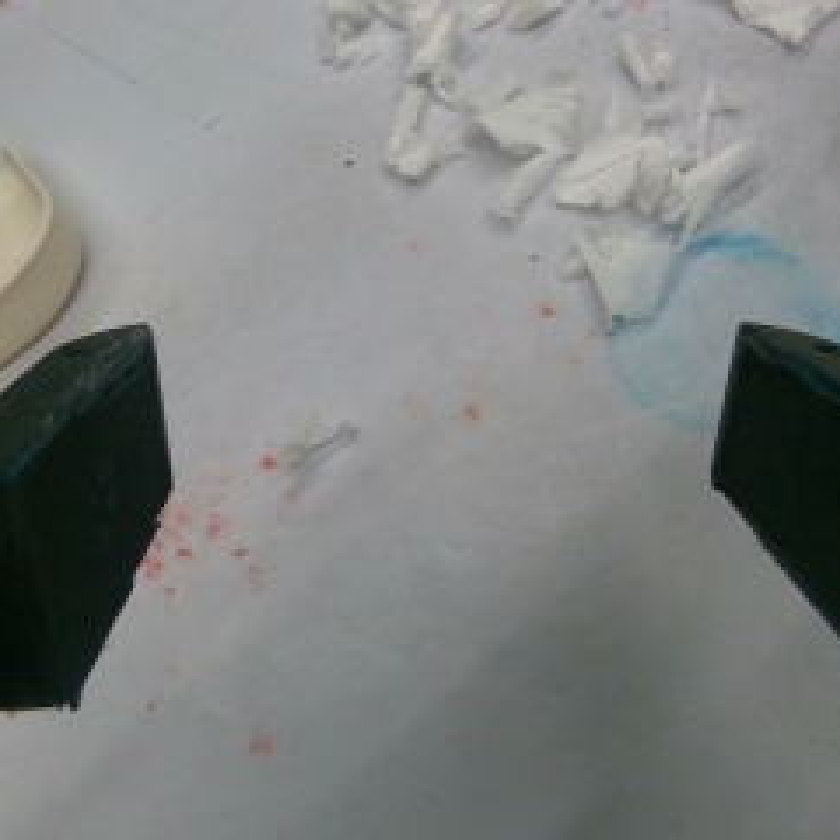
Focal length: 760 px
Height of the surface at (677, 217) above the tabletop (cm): 0
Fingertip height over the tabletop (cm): 5
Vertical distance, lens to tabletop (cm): 13
